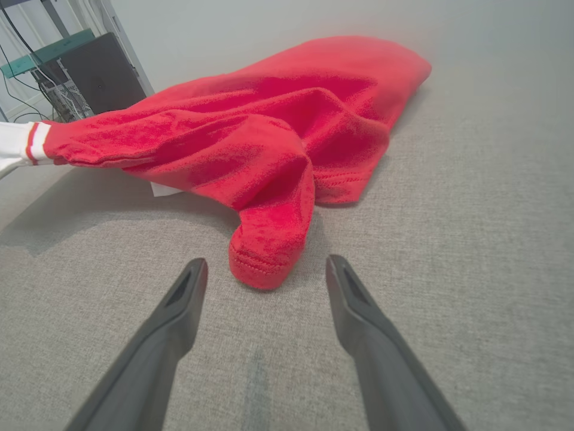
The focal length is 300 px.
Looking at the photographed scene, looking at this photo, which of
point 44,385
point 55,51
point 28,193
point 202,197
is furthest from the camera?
point 55,51

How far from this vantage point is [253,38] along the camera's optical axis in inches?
26.94

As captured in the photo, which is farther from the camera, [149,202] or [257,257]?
[149,202]

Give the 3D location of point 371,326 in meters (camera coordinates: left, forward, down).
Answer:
(-0.021, 0.075, 0.028)

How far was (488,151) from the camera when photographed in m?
0.19

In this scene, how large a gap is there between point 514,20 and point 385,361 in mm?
701

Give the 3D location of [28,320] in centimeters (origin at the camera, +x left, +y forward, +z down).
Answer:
(18.0, 18.3, 7.2)

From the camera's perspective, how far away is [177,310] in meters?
0.08

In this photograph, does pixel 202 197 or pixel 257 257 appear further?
pixel 202 197

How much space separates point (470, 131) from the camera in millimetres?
209

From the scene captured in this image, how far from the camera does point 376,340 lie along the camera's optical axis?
0.233ft

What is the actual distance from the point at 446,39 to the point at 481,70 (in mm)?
375

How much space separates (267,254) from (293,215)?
24 millimetres

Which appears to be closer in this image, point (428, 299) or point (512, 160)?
point (428, 299)

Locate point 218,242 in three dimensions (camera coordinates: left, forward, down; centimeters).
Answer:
(4.4, 18.4, 1.7)

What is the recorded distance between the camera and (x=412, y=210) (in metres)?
0.17

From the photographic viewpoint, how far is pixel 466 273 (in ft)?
0.44

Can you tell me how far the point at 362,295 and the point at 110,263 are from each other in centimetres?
18.4

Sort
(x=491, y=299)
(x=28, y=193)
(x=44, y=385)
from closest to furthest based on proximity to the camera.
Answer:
(x=491, y=299), (x=44, y=385), (x=28, y=193)

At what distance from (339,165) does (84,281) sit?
0.19 meters

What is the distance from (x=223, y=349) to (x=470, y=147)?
0.19 metres

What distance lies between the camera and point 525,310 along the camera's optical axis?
0.12 meters

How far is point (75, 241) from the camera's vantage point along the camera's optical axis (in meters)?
0.23
